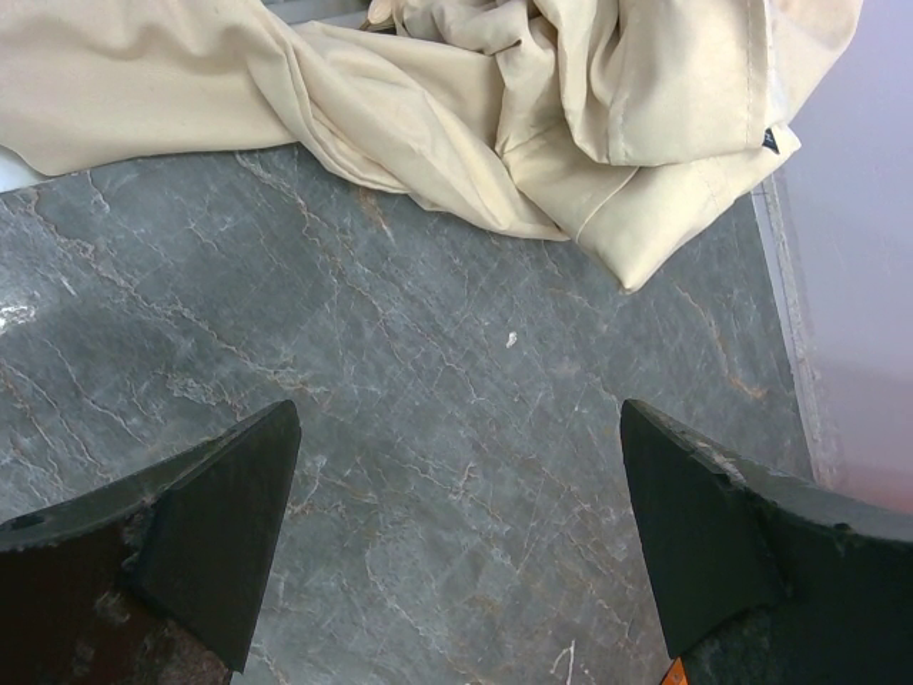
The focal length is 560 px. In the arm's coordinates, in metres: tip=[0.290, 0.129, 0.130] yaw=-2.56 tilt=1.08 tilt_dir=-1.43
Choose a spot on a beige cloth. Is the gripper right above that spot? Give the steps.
Beige cloth: at (594, 122)
Where the gripper would land: (285, 397)
Offset right in the picture: about 0.115 m
Offset up in the picture: about 0.126 m
Picture right, in the arm's axes = (cos(yaw), sin(yaw)) = (cos(-2.56), sin(-2.56)) = (-0.836, -0.549)
Picture up, in the arm's axes = (-sin(yaw), cos(yaw)) = (0.549, -0.836)
Move = offset right * picture right + offset up * picture up = 0.115 * (-0.836, -0.549) + 0.126 * (0.549, -0.836) = (-0.027, -0.168) m
Target = tip + move = (0.290, 0.129) + (-0.027, -0.168) = (0.263, -0.039) m
Length of the move = sqrt((-0.027)^2 + (-0.168)^2) = 0.170 m
Lined up (within 0.02 m)? 0.170 >= 0.02, so no
